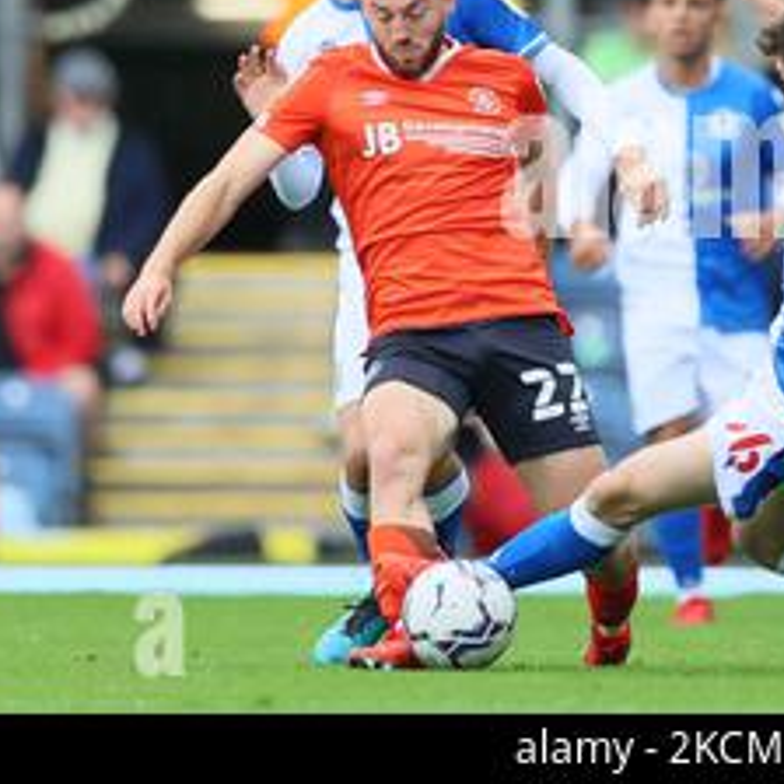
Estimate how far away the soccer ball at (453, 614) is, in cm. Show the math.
Opposite edges: (402, 614), (518, 614)
True size ≈ 29.3 cm
Size in pixels = 518 - 402 = 116 px
Focal length ≈ 4440 px
Distance from the camera = focal length · true size / size in pixels = 4440 · 29.3 / 116 = 1121.5 cm
